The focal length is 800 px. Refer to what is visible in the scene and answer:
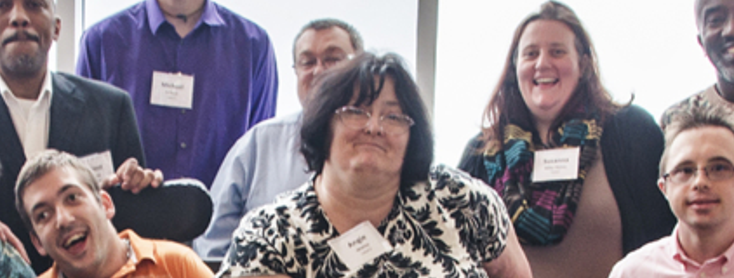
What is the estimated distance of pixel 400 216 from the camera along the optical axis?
1877 millimetres

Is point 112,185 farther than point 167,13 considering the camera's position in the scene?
No

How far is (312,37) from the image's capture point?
2987 millimetres

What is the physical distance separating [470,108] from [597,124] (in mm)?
1602

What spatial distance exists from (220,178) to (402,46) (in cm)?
134

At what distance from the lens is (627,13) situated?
4.17m

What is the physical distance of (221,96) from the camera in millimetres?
3311

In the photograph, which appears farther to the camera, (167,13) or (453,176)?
(167,13)

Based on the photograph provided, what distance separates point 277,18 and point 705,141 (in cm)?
232

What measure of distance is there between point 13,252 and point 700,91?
2332 millimetres

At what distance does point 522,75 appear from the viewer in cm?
260

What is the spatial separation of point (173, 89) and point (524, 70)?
4.70 feet

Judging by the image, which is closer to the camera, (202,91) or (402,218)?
(402,218)

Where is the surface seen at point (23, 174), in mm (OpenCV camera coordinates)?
(-905, 93, 2019)

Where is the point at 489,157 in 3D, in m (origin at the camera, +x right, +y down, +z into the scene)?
(0.38, 0.06, 2.61)

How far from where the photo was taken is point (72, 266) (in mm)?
1956

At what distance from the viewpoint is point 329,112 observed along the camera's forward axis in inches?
73.4

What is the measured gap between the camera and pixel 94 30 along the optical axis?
3250 mm

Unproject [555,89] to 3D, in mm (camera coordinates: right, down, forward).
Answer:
(571, -151, 2563)

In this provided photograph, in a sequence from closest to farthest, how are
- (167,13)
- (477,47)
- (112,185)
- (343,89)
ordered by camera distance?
(343,89) → (112,185) → (167,13) → (477,47)

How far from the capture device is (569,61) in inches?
101

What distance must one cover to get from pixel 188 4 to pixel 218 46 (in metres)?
0.21

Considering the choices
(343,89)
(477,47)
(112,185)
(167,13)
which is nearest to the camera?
(343,89)
